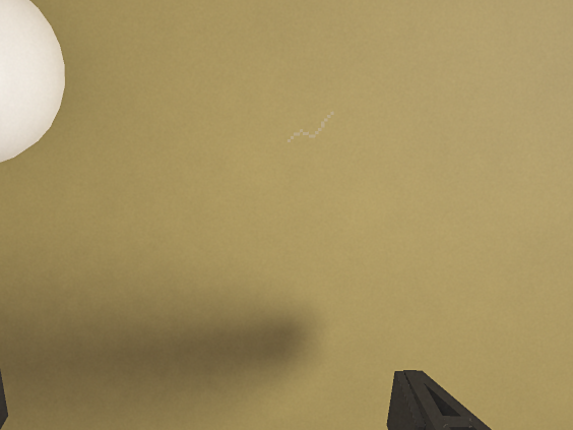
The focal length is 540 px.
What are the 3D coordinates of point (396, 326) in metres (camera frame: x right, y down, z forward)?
(0.031, 0.032, 0.159)

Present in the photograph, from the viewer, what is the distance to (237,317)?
0.507 feet

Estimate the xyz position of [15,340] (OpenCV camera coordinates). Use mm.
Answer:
(-80, 37, 153)

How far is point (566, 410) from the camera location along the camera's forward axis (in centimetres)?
17.4

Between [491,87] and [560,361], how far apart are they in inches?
3.40

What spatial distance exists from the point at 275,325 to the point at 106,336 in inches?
1.97

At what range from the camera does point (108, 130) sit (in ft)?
0.431

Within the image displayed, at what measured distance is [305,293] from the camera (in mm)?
153

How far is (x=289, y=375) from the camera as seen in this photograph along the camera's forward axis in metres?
0.163

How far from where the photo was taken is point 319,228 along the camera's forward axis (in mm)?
145

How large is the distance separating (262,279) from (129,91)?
0.061 metres

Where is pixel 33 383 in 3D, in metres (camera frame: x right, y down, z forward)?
(-0.078, 0.052, 0.159)

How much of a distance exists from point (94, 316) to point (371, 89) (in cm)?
9.8

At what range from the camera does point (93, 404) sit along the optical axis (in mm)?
163

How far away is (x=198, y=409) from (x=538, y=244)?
0.360ft

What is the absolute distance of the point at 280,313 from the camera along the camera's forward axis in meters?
0.155

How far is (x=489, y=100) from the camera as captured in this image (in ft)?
0.443

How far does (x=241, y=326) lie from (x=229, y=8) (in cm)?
8.6
